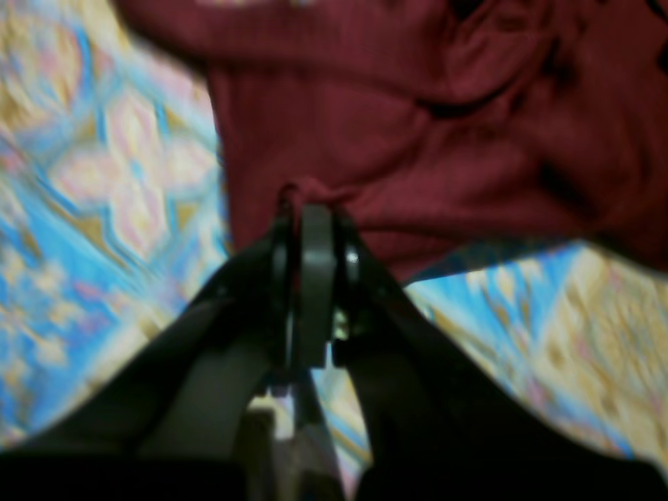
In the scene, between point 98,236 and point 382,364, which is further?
point 98,236

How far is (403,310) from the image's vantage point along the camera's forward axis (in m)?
0.075

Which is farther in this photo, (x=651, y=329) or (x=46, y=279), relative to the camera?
(x=651, y=329)

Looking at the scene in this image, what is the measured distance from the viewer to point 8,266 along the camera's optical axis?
17.5cm

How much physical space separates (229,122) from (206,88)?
0.034m

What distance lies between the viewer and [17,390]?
163mm

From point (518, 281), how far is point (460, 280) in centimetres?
3.1

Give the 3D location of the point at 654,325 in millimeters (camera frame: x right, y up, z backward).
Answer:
(174, -41, -214)

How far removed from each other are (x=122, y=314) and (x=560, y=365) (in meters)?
0.222

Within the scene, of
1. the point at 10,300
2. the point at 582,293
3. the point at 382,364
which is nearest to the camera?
the point at 382,364

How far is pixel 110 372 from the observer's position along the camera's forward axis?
169 mm

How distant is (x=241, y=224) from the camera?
186mm

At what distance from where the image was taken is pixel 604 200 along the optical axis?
0.214m

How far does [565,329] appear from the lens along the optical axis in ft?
0.677

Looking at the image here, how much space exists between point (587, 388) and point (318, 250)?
0.606 feet

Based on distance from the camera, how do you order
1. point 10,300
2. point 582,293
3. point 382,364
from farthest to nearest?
point 582,293
point 10,300
point 382,364

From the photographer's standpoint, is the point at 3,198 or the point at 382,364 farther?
the point at 3,198

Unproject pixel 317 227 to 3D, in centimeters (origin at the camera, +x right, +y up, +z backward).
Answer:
(-0.5, 0.6, -10.0)

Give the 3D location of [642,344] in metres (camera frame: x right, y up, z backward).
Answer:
(0.165, -0.050, -0.210)

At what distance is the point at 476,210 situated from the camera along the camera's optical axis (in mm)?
198

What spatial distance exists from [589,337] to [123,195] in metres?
0.256

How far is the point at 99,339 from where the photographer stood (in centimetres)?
17.2

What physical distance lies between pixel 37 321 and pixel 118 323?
38mm
